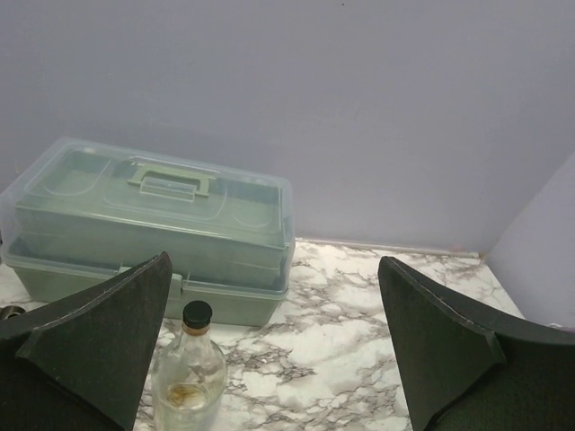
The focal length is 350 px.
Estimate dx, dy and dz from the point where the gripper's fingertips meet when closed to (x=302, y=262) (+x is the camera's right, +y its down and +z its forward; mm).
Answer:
(33, 77, 648)

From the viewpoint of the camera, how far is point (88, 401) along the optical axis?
0.088 m

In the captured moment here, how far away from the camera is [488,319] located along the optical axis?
0.081m

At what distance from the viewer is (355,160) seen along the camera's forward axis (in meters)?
0.747

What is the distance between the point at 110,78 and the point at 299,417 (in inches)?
24.45

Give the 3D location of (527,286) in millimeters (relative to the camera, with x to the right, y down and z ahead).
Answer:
(601, 170, 883)

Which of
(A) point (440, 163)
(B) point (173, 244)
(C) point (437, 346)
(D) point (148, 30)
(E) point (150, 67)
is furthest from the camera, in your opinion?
(A) point (440, 163)

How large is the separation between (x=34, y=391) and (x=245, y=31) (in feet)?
1.954

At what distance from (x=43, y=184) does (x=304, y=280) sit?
49.5 centimetres

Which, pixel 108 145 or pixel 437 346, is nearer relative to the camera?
pixel 437 346

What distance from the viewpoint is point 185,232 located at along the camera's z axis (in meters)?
0.493

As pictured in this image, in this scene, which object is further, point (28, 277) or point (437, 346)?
point (28, 277)

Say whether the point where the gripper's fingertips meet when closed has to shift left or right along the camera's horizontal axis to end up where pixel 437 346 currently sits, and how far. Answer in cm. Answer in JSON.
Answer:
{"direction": "right", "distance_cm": 4.6}

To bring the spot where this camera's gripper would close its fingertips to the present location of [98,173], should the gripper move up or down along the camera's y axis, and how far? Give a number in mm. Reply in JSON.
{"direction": "up", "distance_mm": 89}

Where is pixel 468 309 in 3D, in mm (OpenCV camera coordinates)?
(45, 23, 89)

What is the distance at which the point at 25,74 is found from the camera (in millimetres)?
554

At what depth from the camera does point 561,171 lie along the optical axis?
0.827 m

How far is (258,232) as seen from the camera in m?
0.523

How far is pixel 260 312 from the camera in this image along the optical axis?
603mm

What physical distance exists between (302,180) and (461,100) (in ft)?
1.161

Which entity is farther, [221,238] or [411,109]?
[411,109]

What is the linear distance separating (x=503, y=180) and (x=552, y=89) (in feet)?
0.722

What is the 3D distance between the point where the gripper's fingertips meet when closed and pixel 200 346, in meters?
0.258

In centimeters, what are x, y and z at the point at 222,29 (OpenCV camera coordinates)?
(-10.8, -30.2, 55.3)

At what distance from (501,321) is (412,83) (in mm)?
667

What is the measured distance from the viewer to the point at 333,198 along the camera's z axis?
0.803 meters

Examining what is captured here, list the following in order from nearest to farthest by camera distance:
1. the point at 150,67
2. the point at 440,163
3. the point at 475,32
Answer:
the point at 150,67 → the point at 475,32 → the point at 440,163
